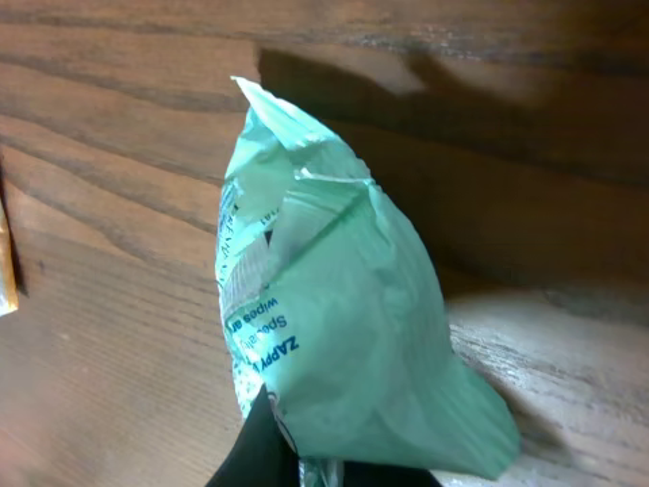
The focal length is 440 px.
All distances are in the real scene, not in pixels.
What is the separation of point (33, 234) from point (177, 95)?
0.10 meters

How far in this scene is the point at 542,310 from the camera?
8.7 centimetres

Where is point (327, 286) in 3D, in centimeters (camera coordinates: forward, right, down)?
(6.8, 0.0, 0.7)

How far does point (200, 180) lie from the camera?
0.370 feet

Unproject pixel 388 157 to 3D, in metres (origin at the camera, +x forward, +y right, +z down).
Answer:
(0.089, 0.013, -0.017)

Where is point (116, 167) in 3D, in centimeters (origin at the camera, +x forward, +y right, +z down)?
(12.5, -6.1, -2.2)

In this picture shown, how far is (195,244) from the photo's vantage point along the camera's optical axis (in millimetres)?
123

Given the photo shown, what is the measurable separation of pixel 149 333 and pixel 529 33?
0.461 ft

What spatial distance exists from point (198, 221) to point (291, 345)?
0.07 m

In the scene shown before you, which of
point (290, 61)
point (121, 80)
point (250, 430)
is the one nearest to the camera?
point (250, 430)

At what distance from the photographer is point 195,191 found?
0.12 metres

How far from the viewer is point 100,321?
16.3 cm

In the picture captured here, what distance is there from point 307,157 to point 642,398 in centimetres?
7.8

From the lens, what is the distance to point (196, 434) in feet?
0.54

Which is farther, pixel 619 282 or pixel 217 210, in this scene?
pixel 217 210

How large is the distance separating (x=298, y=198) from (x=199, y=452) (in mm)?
138

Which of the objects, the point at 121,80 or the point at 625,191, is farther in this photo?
the point at 121,80

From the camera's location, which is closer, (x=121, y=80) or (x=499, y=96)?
(x=499, y=96)

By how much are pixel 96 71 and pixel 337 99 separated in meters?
0.07

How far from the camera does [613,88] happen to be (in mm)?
68

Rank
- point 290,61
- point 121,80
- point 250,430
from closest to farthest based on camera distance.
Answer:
point 250,430, point 290,61, point 121,80

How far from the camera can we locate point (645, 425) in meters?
0.09

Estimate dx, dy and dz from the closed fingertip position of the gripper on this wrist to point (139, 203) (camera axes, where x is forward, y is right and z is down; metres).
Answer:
(0.032, -0.050, -0.046)

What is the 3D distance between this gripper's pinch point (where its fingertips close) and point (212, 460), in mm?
96

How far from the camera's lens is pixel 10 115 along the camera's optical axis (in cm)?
13.8

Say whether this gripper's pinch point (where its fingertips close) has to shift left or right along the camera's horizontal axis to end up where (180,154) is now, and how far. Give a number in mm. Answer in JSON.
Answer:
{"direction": "left", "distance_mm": 33}

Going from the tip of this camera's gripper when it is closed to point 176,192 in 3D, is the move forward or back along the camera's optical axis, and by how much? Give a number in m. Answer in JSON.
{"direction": "forward", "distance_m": 0.024}
